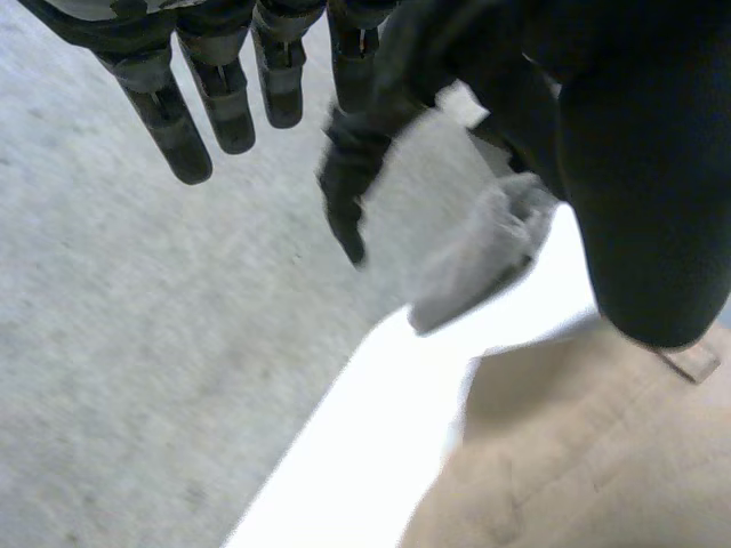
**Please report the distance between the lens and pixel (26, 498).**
49.7 cm or so.

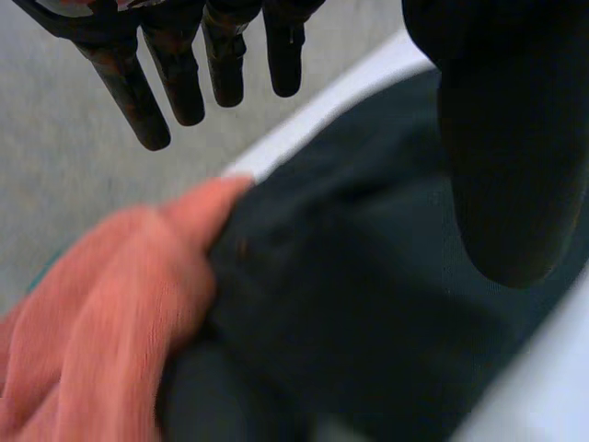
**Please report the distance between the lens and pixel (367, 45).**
79.6 cm or so.

